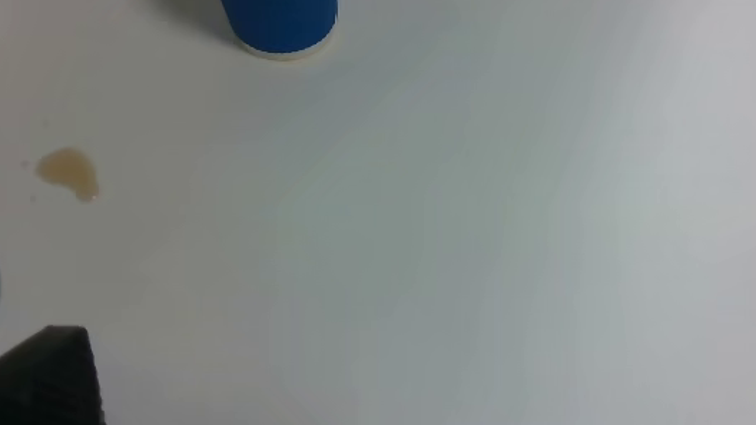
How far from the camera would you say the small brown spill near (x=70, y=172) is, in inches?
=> 16.2 inches.
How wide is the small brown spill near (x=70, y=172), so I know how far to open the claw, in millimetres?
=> 19 millimetres.
